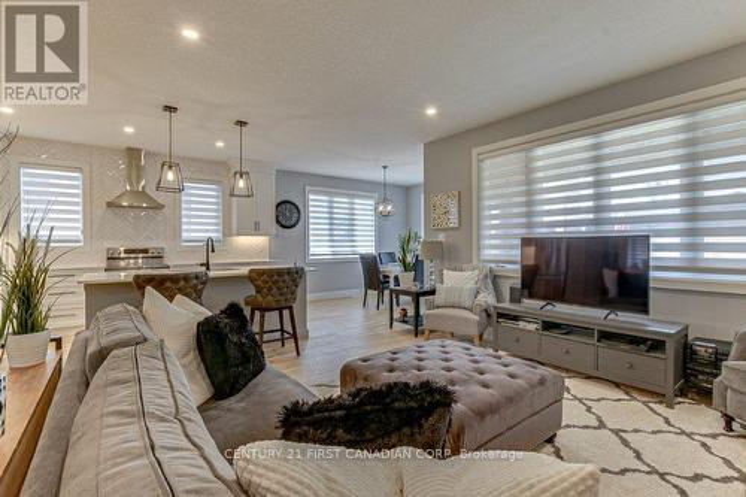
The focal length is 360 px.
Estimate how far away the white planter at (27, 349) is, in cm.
160.8
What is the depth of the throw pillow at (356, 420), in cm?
77.8
